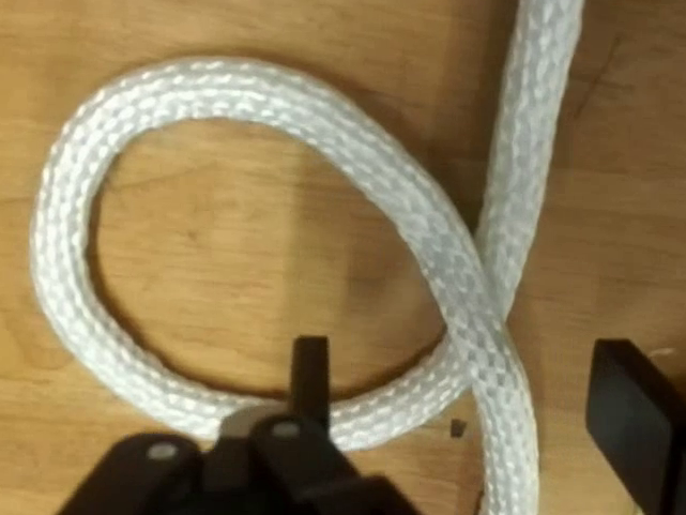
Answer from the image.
what depth is the spot at pixel (x=653, y=139) at
Use a full sentence.
The depth of the spot at pixel (x=653, y=139) is 7 in.
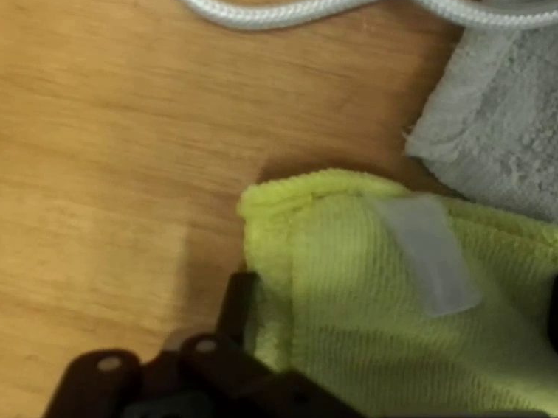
what depth is the yellow cloth at (x=350, y=309) at
Use a full sentence.
The depth of the yellow cloth at (x=350, y=309) is 6 in.
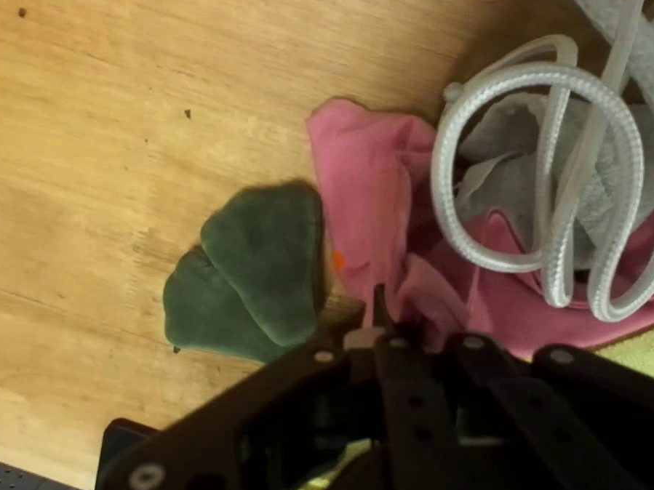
what depth is the spot at pixel (x=126, y=136) at
Use a full sentence.
The depth of the spot at pixel (x=126, y=136) is 11 in.
